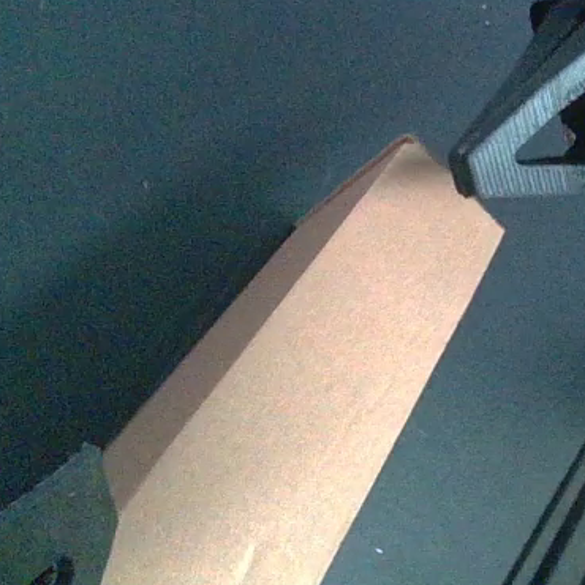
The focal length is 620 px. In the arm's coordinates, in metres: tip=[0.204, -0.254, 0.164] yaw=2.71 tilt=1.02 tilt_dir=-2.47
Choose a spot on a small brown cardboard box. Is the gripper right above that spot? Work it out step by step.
Small brown cardboard box: pixel (242, 475)
Spot straight below the gripper: (214, 508)
Error right in the image ~ 0.007 m
Error up in the image ~ 0.008 m
Image right, in the arm's axes = (cos(yaw), sin(yaw)) = (cos(2.71), sin(2.71)) = (-0.908, 0.418)
Image up, in the arm's axes = (-sin(yaw), cos(yaw)) = (-0.418, -0.908)
Move = error right * image right + error up * image up = 0.007 * (-0.908, 0.418) + 0.008 * (-0.418, -0.908) = (-0.010, -0.004) m
New position = tip + move = (0.204, -0.254) + (-0.010, -0.004) = (0.194, -0.258) m
Distance to move = sqrt((-0.010)**2 + (-0.004)**2) = 0.011 m
Lined up (within 0.02 m)? 0.011 < 0.02, so yes
